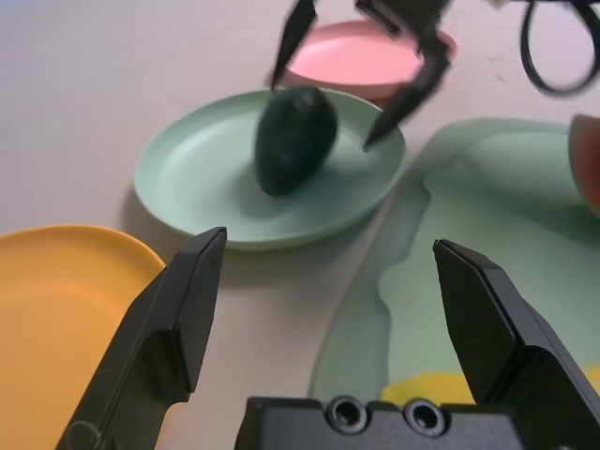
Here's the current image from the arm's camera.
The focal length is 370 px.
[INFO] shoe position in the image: not in view
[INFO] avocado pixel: 295,142
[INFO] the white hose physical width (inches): not found
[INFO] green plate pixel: 169,177
